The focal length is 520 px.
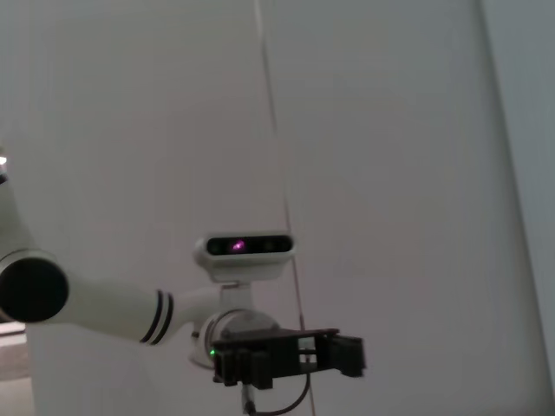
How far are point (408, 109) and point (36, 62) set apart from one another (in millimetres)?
578

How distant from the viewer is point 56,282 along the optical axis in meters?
0.464

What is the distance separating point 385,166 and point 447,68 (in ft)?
0.620

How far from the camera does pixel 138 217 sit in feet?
2.592

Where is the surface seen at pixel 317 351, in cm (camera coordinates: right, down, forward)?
(3.0, 12.6, 46.5)

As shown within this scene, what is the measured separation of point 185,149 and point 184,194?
0.070 m

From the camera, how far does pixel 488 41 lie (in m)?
0.851

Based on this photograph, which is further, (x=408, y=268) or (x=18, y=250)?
(x=408, y=268)

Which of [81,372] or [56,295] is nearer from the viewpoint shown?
[56,295]

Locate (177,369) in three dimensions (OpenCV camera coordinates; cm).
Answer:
(-15.5, 23.6, 77.4)

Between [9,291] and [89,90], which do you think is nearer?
[9,291]

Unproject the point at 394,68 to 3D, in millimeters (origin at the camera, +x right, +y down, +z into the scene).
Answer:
(179, -227, 851)

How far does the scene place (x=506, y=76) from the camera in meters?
0.819

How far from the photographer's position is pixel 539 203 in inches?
31.16

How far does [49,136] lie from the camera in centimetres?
78.6

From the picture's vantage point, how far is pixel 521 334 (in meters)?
0.871

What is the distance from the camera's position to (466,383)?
858 millimetres

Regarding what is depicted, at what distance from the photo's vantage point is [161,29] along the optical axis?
0.811 metres

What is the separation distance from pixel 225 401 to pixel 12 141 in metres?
0.496

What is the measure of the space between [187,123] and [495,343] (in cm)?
61.1

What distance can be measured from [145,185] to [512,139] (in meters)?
0.574
